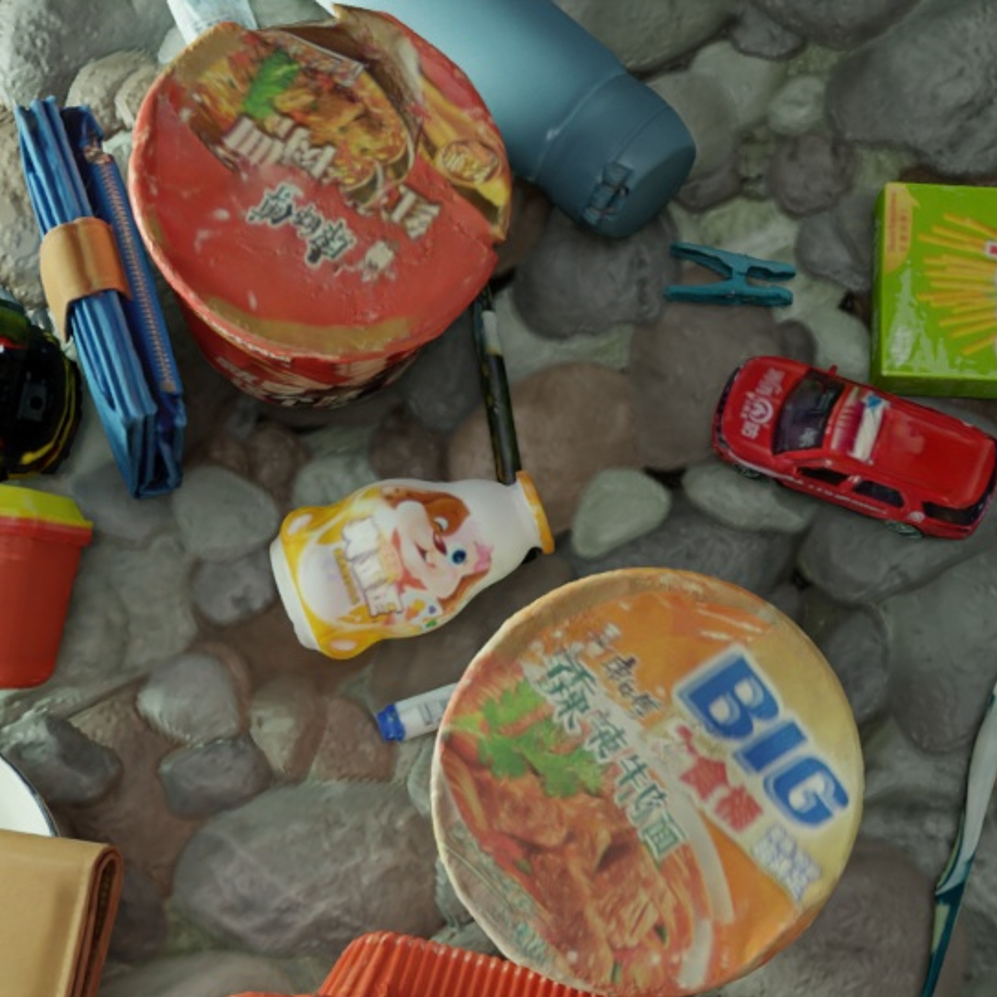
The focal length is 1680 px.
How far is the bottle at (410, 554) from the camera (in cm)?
67.2
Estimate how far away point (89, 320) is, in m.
0.642
